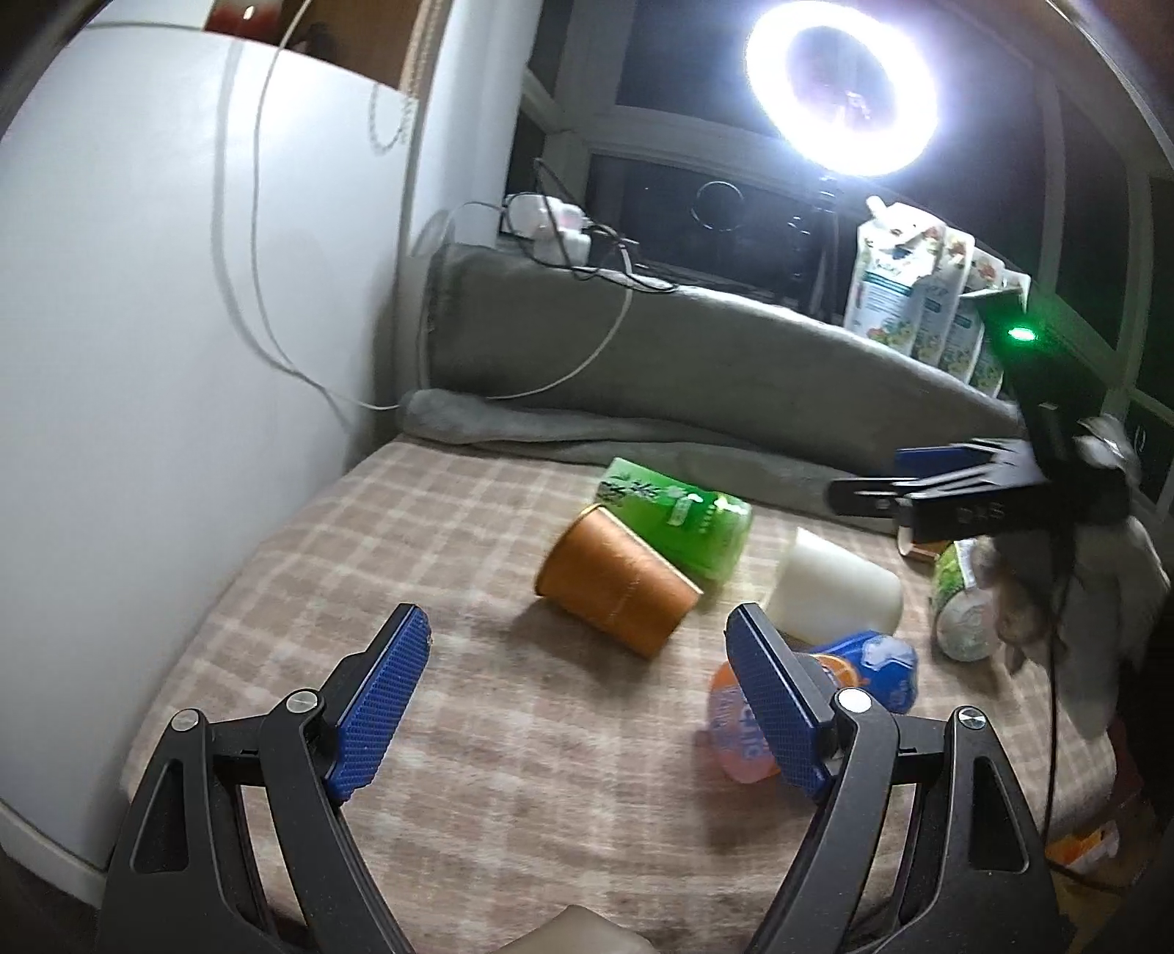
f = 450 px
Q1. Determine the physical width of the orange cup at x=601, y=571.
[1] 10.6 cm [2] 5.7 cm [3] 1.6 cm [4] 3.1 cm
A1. [2] 5.7 cm

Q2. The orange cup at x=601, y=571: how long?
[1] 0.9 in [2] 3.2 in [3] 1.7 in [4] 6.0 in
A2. [2] 3.2 in

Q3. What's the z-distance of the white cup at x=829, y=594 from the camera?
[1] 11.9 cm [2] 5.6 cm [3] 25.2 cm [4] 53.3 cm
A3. [3] 25.2 cm

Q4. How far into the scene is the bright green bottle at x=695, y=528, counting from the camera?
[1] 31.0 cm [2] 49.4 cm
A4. [1] 31.0 cm

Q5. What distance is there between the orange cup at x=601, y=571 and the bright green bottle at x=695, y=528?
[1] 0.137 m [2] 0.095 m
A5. [2] 0.095 m

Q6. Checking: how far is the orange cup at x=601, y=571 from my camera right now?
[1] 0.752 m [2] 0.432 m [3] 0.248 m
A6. [3] 0.248 m

